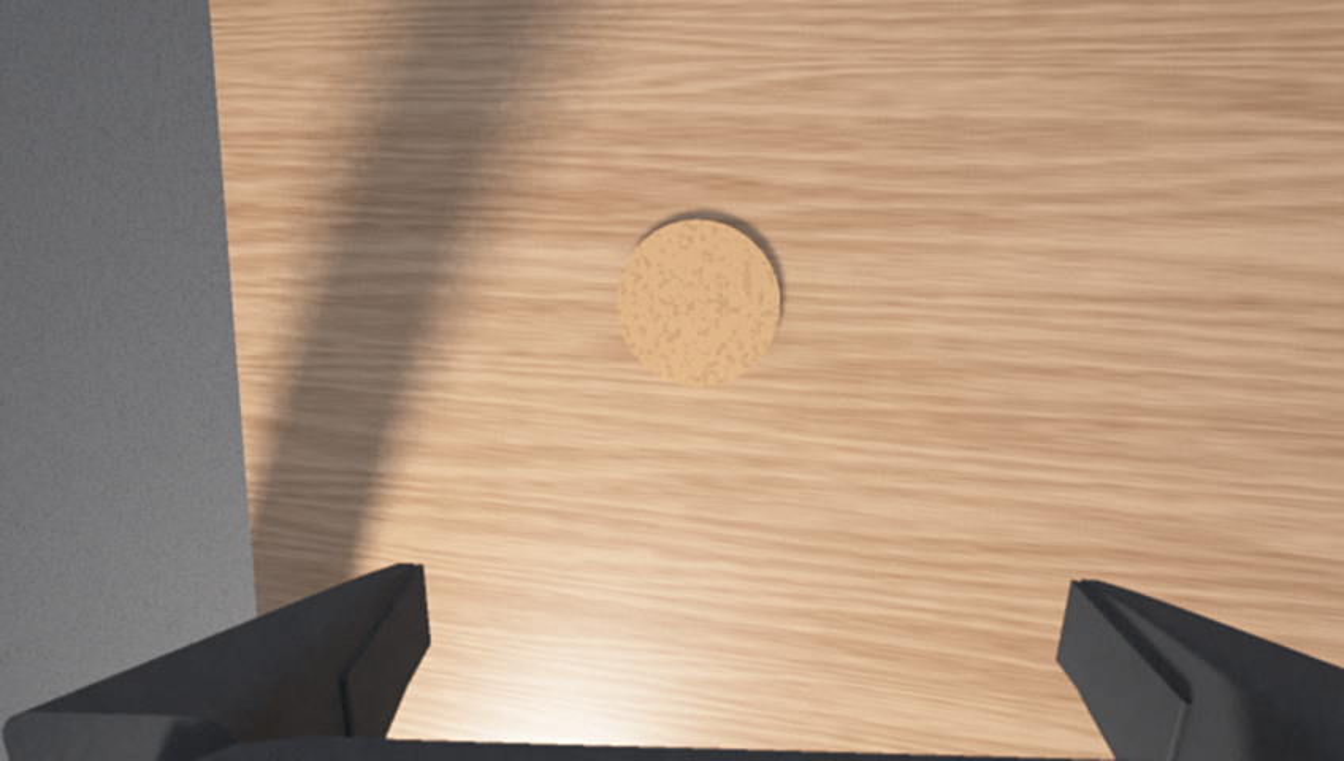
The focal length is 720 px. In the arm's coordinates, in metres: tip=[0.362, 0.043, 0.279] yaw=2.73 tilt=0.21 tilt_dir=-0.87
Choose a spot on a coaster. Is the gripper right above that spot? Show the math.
Coaster: at (698, 303)
Spot straight below the gripper: (801, 358)
Gap right in the image ≈ -0.055 m
Gap up in the image ≈ 0.027 m
Image right, in the arm's axes = (cos(yaw), sin(yaw)) = (cos(2.73), sin(2.73)) = (-0.916, 0.400)
Image up, in the arm's axes = (-sin(yaw), cos(yaw)) = (-0.400, -0.916)
Move = gap right × image right + gap up × image up = -0.055 × (-0.916, 0.400) + 0.027 × (-0.400, -0.916) = (0.040, -0.047) m
Target = tip + move = (0.362, 0.043) + (0.040, -0.047) = (0.402, -0.004) m
Distance to move = √(0.040² + (-0.047)²) = 0.062 m
Lined up (within 0.02 m)? 0.062 ≥ 0.02, so no
